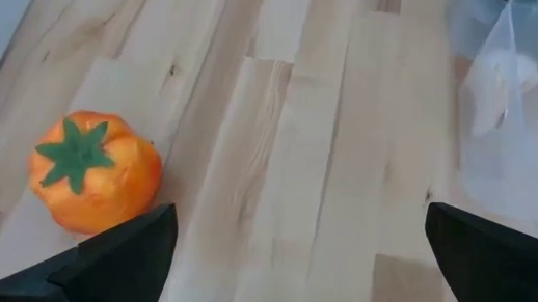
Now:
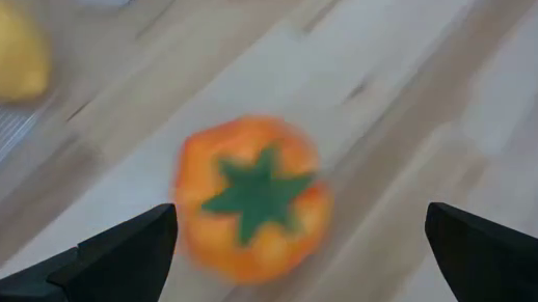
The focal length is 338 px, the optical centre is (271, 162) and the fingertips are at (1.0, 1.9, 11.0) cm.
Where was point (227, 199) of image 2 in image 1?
[58, 170]
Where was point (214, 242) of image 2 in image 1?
[62, 201]
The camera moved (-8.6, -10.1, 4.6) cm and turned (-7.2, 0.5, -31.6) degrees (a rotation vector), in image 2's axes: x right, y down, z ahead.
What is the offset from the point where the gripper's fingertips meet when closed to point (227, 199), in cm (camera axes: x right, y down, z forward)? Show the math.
In image 1: (58, 170)
Lens distortion: small
Corrected for the turn = (58, 170) rotated by (7.2, -0.5, 31.6) degrees = (88, 12)
Parallax in y = 12 - 199 = -187 px
Pixels from centre = 12 - 162 = -150 px
Depth = (focal length × move down - pixels from centre × move ahead) / parallax = (338 × (-10.1) - (-150) × 4.6) / (-187) = (-3413.8 - (-690)) / (-187) = -2723.8 / (-187) = 14.6 cm
Right of the camera = (x - centre x) × depth / focal length = (227 - 271) × 14.6 / 338 = -1.9 cm
Down from the camera = (y - centre y) × depth / focal length = (199 - 162) × 14.6 / 338 = 1.6 cm
From the fingertips = (right, down, depth) - fingertips = (-1.9, 1.6, 14.6) - (1.0, 1.9, 11.0) = (-2.9, -0.3, 3.6) cm
Would the fingertips close on that exact spot? no
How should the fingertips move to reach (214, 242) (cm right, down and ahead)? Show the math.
In image 1: (62, 201)
Lens distortion: small
Corrected for the turn = (62, 201) rotated by (7.2, -0.5, 31.6) degrees = (77, 42)
Parallax in y = 42 - 242 = -200 px
Pixels from centre = 42 - 162 = -120 px
Depth = (focal length × move down - pixels from centre × move ahead) / parallax = (338 × (-10.1) - (-120) × 4.6) / (-200) = (-3413.8 - (-552)) / (-200) = -2861.8 / (-200) = 14.3 cm
Right of the camera = (x - centre x) × depth / focal length = (214 - 271) × 14.3 / 338 = -2.4 cm
Down from the camera = (y - centre y) × depth / focal length = (242 - 162) × 14.3 / 338 = 3.4 cm
From the fingertips = (right, down, depth) - fingertips = (-2.4, 3.4, 14.3) - (1.0, 1.9, 11.0) = (-3.4, 1.5, 3.3) cm
Would the fingertips close on that exact spot? no
